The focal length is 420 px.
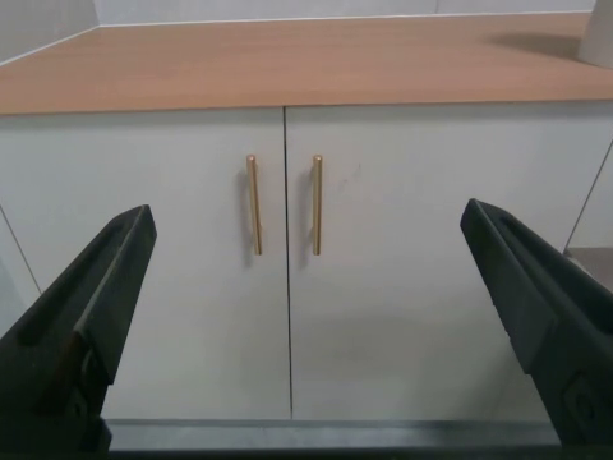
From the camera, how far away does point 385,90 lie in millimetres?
474

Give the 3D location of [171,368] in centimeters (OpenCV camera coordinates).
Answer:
(-25.0, 25.7, 75.5)

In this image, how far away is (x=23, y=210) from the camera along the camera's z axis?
0.553 metres

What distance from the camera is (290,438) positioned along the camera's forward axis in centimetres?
90.7

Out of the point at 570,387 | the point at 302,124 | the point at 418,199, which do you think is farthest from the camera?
the point at 418,199

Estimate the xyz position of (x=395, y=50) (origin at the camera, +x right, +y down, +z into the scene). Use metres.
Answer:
(0.137, -0.277, 0.653)

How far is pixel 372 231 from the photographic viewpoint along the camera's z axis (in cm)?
59.5

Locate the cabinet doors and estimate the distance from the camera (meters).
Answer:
(281, 256), 0.613 meters

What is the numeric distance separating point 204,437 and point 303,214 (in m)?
0.626

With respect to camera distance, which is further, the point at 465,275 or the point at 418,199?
the point at 465,275

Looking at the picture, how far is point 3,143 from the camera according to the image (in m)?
0.497

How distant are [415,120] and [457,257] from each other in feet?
0.759

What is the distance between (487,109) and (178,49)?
49.8 centimetres

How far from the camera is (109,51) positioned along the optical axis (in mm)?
687

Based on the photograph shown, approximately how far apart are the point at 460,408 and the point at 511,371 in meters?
0.139

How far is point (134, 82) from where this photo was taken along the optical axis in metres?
0.517

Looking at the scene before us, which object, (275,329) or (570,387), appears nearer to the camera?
(570,387)

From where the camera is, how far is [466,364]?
0.773m
